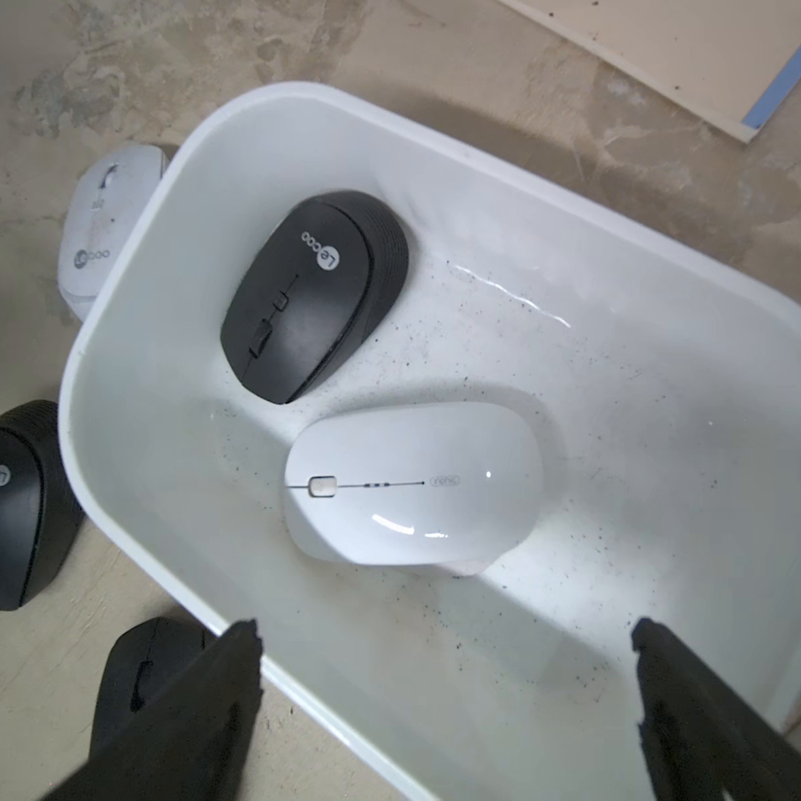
<question>Tell me the distance between the camera and the white mouse at (412, 485).
(A) 70 centimetres
(B) 9 centimetres
(C) 17 centimetres
(D) 35 centimetres</question>
<answer>C</answer>
<question>Tell me the distance between the camera and the shallow white plastic storage box at (692, 398).
(A) 28 centimetres
(B) 19 centimetres
(C) 13 centimetres</question>
<answer>B</answer>
<question>Tell me the distance between the camera and the black mouse at (318, 290).
(A) 6 centimetres
(B) 11 centimetres
(C) 19 centimetres
(D) 3 centimetres</question>
<answer>C</answer>
